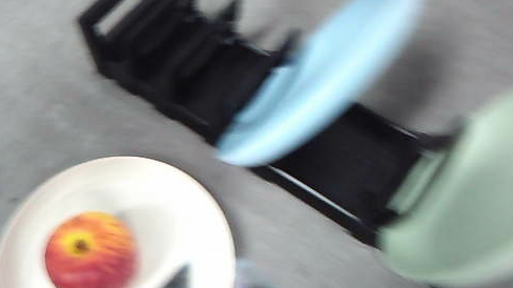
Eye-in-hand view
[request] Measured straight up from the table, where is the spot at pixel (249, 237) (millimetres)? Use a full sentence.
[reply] Measured up from the table, the spot at pixel (249, 237) is at 0 mm.
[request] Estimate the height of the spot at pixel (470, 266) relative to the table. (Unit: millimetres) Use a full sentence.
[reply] Relative to the table, the height of the spot at pixel (470, 266) is 126 mm.
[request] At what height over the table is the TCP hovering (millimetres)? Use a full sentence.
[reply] The fingertips are 278 mm off the table.
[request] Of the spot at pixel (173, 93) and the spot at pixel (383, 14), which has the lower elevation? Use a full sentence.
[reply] Of the spot at pixel (173, 93) and the spot at pixel (383, 14), the spot at pixel (173, 93) is lower.
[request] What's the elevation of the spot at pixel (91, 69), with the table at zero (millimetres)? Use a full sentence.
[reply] Relative to the table, the height of the spot at pixel (91, 69) is 0 mm.
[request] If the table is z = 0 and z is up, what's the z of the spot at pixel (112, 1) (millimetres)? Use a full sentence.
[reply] Measured up from the table, the spot at pixel (112, 1) is at 73 mm.
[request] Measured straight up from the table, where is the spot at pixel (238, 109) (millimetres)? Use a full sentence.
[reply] The spot at pixel (238, 109) is 23 mm above the table.
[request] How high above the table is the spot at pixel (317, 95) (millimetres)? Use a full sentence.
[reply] Relative to the table, the height of the spot at pixel (317, 95) is 167 mm.
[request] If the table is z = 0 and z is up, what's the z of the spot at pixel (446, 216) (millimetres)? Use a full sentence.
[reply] The spot at pixel (446, 216) is 61 mm above the table.
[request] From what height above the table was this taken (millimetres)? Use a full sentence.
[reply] The camera is 412 mm above the table.
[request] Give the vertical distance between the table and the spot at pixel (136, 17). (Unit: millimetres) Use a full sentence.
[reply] Relative to the table, the height of the spot at pixel (136, 17) is 55 mm.
